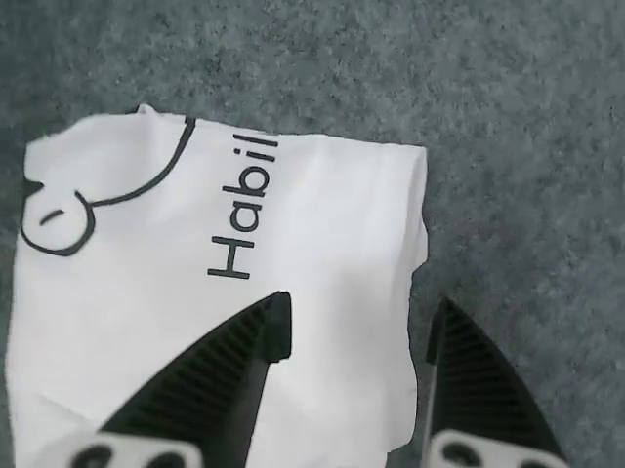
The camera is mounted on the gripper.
Operator: Give an estimate of the distance between pixel (600, 89) and the white shirt at (196, 293).
[A] 44 cm
[B] 24 cm
[C] 82 cm
[D] 13 cm
Robot: [B]
Operator: Which is the closer of the two, the white shirt at (196, 293) or pixel (589, 50)?
[A] pixel (589, 50)
[B] the white shirt at (196, 293)
Robot: [B]
Operator: depth check: pixel (603, 254) vs pixel (347, 212), which is farther
[A] pixel (347, 212)
[B] pixel (603, 254)
Robot: [B]
Operator: Along the viewing direction, how far away is pixel (463, 178)?
[A] 102 cm
[B] 23 cm
[C] 11 cm
[D] 48 cm
Robot: [B]
Operator: What's the z-distance of pixel (600, 89) from the camera?
[A] 4 cm
[B] 24 cm
[C] 8 cm
[D] 14 cm
Robot: [B]
Operator: i need the depth for pixel (340, 249)
[A] 11 cm
[B] 21 cm
[C] 82 cm
[D] 42 cm
Robot: [B]
Operator: What's the z-distance of pixel (448, 258) from the camera?
[A] 23 cm
[B] 9 cm
[C] 14 cm
[D] 36 cm
Robot: [A]
